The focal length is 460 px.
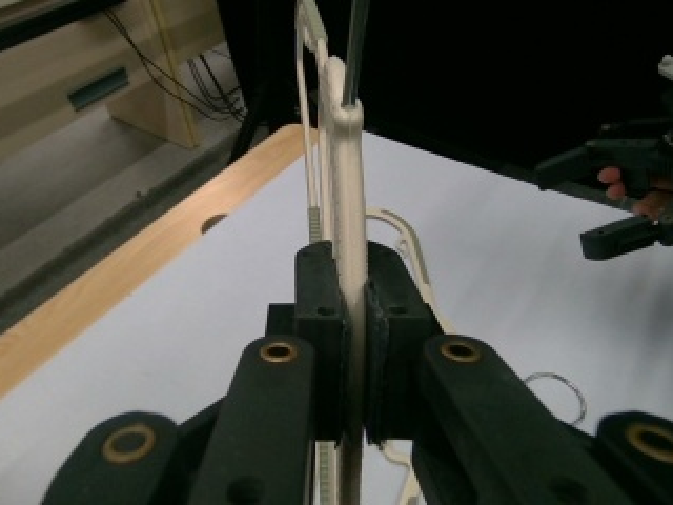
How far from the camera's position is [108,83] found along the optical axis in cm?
139.6

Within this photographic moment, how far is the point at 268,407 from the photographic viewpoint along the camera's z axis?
60mm

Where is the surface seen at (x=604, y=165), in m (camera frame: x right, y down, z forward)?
(0.208, -0.068, 0.373)

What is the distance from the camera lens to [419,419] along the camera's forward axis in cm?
8.0

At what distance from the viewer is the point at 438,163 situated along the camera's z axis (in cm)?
60.8

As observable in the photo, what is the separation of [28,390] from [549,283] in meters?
0.508

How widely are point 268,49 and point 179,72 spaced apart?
0.443m

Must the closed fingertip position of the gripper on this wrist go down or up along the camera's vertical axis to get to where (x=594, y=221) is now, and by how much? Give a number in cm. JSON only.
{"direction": "up", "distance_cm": 4.1}

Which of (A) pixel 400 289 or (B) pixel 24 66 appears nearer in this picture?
(A) pixel 400 289

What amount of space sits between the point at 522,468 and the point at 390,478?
1.066 ft

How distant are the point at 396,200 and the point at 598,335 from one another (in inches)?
9.87

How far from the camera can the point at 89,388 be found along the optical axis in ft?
1.312

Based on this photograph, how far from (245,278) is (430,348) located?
16.72 inches

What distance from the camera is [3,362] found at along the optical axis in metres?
0.444

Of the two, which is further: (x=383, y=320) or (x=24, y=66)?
(x=24, y=66)

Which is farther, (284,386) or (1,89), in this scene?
(1,89)

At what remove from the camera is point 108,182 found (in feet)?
5.415

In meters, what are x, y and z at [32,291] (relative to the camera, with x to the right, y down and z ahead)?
(-0.915, 0.117, 1.295)

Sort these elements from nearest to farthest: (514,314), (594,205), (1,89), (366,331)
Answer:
(366,331), (514,314), (594,205), (1,89)

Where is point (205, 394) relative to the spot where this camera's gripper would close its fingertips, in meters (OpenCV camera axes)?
(-0.116, 0.118, 0.279)

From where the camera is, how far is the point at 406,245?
1.662ft

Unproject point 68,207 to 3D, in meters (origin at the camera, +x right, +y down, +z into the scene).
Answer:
(-0.964, -0.163, 1.558)

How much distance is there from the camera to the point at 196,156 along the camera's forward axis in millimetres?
1723

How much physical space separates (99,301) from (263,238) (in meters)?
0.200

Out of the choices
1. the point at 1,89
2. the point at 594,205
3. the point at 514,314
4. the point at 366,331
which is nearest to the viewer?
the point at 366,331

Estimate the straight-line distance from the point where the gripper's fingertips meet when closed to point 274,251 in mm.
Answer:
403

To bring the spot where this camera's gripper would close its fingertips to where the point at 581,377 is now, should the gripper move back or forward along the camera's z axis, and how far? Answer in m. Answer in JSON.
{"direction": "forward", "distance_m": 0.279}
